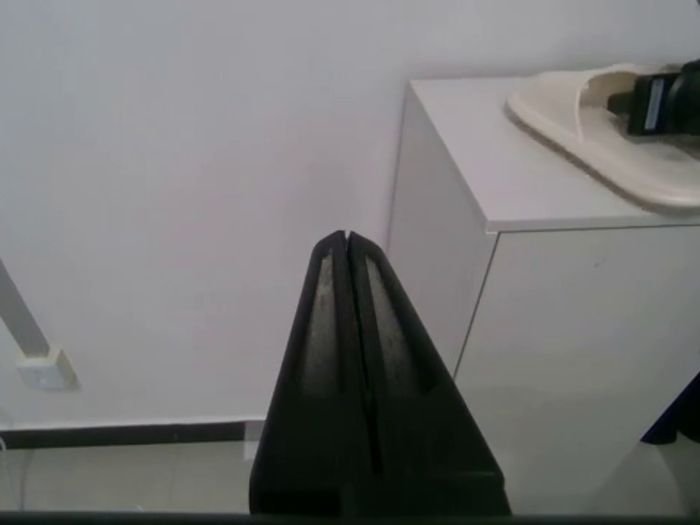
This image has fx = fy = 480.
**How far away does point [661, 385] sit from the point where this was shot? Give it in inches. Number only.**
20.0

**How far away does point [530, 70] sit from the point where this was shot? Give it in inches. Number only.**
22.5

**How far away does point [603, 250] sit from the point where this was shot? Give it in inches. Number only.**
14.2

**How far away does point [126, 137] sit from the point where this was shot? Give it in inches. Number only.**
22.0

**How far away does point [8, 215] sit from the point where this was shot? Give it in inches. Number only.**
23.9

